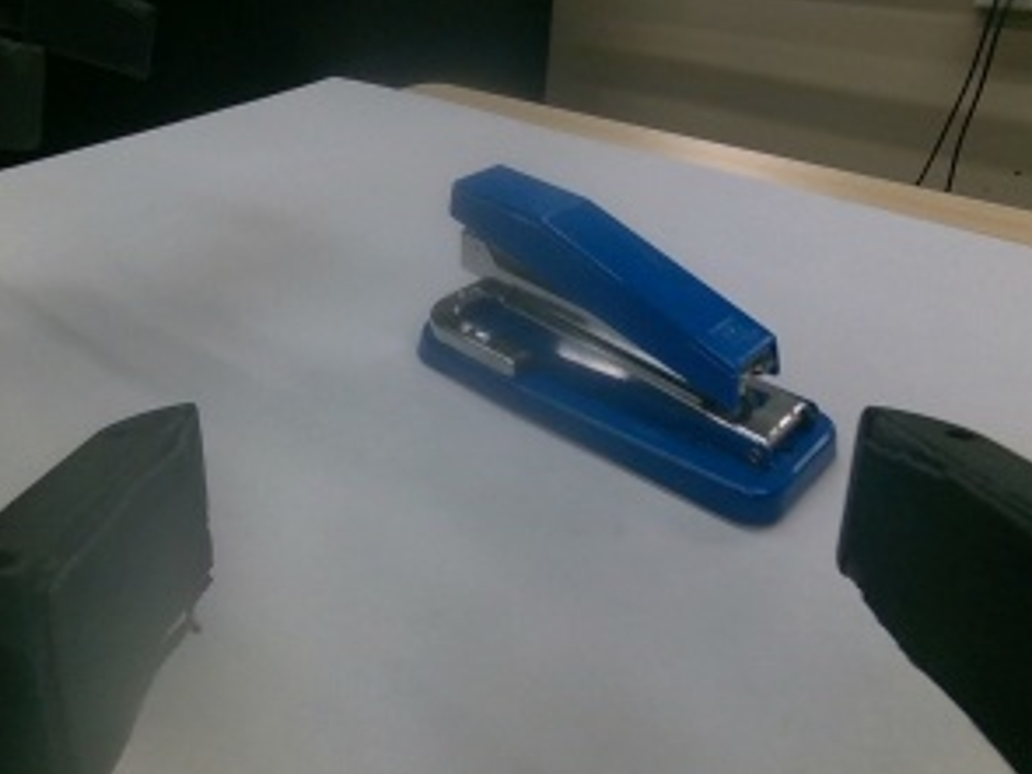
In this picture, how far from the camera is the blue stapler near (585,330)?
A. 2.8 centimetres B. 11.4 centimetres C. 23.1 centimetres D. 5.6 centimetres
C
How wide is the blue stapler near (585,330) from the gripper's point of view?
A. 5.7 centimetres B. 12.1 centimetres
A
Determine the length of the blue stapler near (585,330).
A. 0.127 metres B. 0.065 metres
A
